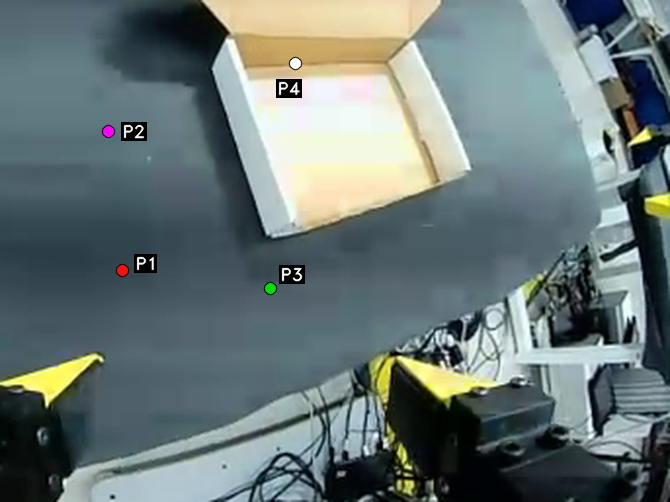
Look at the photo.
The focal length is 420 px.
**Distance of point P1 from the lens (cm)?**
Depth: 23.2 centimetres.

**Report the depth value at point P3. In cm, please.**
Approximately 28.6 centimetres.

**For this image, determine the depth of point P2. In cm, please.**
About 23.8 centimetres.

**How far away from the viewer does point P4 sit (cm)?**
It's 32.2 centimetres away.

